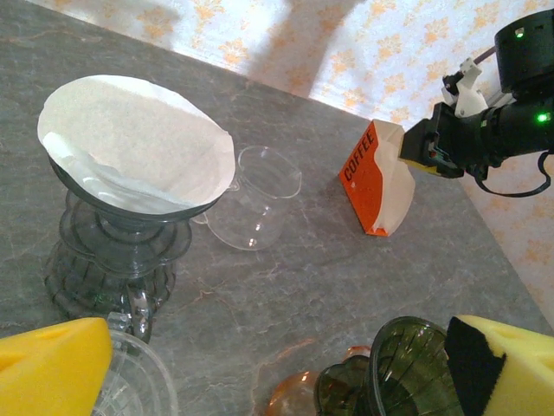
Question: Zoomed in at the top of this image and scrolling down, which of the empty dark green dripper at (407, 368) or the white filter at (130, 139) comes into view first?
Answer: the white filter

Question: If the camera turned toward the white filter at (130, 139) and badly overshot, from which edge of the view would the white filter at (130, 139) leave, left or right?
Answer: right

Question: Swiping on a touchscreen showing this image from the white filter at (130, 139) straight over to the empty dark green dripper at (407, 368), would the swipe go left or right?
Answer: right

